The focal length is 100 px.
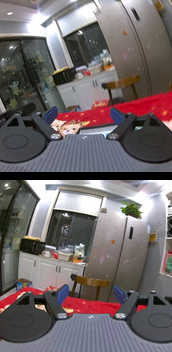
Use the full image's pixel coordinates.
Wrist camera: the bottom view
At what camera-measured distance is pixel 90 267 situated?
141.1 cm

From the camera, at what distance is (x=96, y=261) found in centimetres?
139.9

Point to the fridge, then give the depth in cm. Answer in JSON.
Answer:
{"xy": [119, 254], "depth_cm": 139.8}

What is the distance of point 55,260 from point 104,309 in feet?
4.698

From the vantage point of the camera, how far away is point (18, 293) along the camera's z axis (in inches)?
16.99

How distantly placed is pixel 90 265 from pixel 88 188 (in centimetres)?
184.8

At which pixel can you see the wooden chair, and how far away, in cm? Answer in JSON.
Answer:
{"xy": [91, 282], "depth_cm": 113.7}

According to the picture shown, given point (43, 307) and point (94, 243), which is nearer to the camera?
point (43, 307)

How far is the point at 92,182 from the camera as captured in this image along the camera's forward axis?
1561 mm

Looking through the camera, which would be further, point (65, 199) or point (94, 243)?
point (65, 199)

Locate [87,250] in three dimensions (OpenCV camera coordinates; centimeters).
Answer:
(2.2, -32.9, 205.0)

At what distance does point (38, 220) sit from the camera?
1.982 meters

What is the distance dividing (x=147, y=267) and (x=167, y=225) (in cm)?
78.8

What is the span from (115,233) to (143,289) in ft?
3.351

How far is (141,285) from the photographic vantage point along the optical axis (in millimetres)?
1493

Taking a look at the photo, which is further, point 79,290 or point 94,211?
point 94,211

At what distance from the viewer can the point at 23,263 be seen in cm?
172.0

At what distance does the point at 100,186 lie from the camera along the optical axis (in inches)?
64.72

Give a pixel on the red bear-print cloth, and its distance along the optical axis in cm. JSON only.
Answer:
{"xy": [91, 306], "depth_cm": 52.7}

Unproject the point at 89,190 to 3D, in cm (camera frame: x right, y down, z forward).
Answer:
(5.5, -179.6, 185.8)
